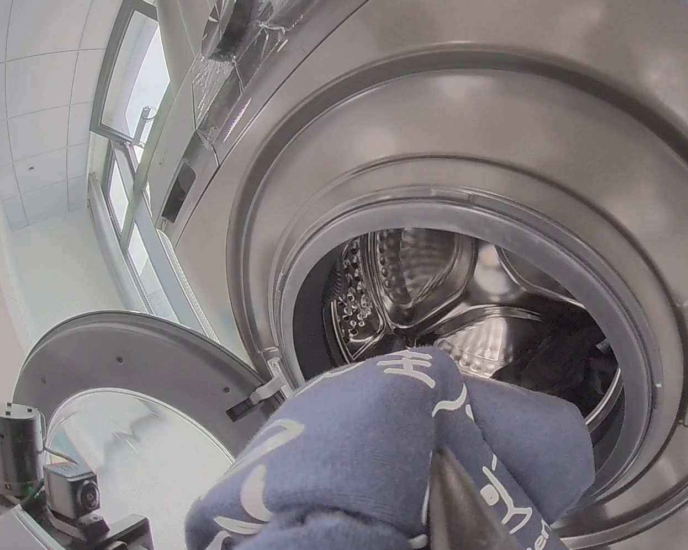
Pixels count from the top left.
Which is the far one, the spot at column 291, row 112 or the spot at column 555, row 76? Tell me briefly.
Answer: The spot at column 291, row 112, I'd say.
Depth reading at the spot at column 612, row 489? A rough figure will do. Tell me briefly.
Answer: I'd say 5 inches.
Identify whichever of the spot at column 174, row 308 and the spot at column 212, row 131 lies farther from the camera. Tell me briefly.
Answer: The spot at column 174, row 308, by depth.
